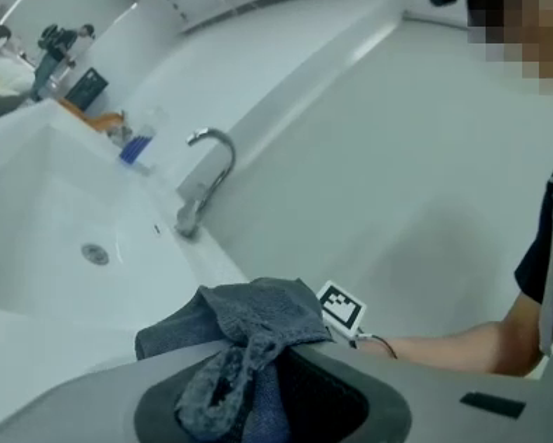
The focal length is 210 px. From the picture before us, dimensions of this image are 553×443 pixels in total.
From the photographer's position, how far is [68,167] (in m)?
0.439

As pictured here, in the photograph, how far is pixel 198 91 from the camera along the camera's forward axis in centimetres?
108.6

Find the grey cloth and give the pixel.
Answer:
(250, 328)

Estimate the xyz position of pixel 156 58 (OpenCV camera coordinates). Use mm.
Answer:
(-2024, -2903, 2858)

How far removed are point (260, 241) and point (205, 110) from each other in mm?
694

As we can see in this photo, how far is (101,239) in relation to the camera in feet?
1.389

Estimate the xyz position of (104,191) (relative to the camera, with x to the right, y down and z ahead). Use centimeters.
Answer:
(-52.9, -10.0, 53.6)

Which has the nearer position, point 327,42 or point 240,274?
point 240,274

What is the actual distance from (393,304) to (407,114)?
2.182ft

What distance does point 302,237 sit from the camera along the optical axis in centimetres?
65.7

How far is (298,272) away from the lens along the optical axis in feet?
2.038

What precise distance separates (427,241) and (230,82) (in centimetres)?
108.6

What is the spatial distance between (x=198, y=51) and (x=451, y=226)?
2.375 m

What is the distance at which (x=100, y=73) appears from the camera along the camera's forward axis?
242.7cm

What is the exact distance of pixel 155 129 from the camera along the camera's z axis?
668 millimetres

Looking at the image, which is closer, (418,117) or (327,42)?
(418,117)

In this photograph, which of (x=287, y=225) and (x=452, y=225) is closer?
(x=452, y=225)

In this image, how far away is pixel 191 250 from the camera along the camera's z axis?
458mm
